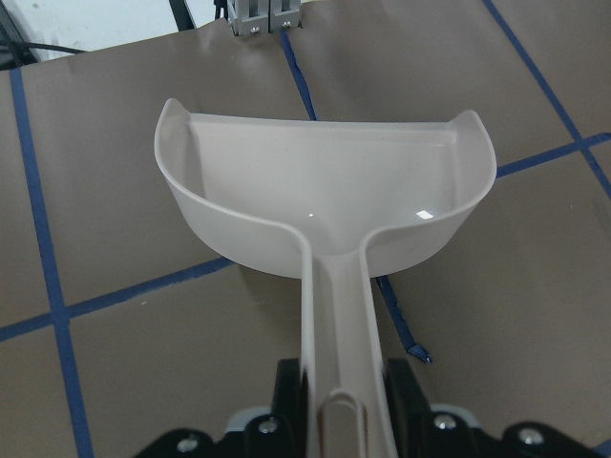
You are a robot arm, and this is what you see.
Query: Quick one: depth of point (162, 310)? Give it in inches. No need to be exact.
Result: It's 13 inches away.
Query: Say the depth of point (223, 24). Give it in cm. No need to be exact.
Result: I'd say 44 centimetres.
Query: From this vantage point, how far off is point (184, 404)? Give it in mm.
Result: It's about 321 millimetres away.
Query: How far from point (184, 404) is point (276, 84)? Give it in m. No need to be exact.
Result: Just about 0.29 metres.
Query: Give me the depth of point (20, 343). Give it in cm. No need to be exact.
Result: The depth is 32 centimetres.
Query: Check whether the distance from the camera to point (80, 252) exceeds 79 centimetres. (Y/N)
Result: N.
